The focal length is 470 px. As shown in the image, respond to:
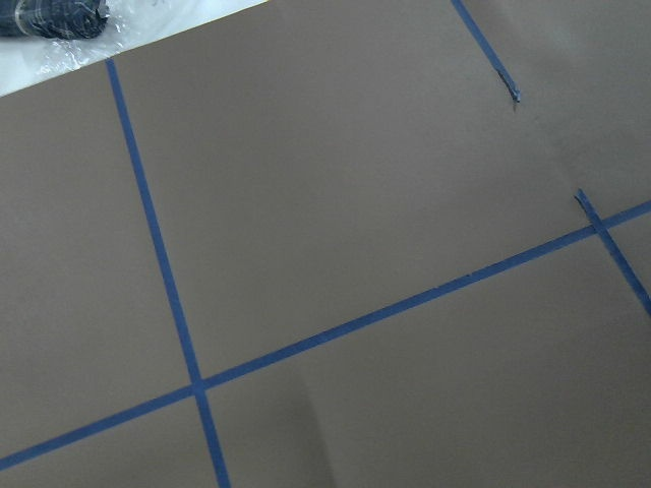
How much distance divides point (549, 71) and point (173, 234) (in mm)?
428

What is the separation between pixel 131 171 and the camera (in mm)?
497

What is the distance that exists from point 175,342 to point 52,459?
5.54 inches

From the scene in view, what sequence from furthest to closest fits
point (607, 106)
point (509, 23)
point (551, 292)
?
point (509, 23), point (607, 106), point (551, 292)

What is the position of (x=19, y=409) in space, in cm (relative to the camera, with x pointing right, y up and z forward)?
(-27.6, -14.6, 42.4)

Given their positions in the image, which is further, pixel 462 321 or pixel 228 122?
pixel 228 122

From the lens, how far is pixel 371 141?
1.609 feet

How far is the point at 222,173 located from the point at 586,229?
1.182ft

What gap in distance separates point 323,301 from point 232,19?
353 millimetres

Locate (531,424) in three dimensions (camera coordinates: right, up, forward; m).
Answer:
(0.171, -0.148, 0.394)

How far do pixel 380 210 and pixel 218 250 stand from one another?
0.164m

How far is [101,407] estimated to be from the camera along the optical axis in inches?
16.56

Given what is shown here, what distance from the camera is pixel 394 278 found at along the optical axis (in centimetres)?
44.2

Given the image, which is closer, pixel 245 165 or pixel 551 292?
pixel 551 292

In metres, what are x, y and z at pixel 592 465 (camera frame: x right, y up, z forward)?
(0.216, -0.177, 0.381)

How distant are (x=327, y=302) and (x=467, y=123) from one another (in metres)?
0.236

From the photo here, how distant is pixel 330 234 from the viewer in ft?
1.510

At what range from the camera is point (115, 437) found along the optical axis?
0.411m

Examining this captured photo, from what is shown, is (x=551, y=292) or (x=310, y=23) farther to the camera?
(x=310, y=23)

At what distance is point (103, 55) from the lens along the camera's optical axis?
670 mm

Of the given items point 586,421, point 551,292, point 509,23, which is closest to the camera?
point 586,421

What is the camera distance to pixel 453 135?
0.487m

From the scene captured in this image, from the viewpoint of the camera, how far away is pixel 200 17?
674 millimetres
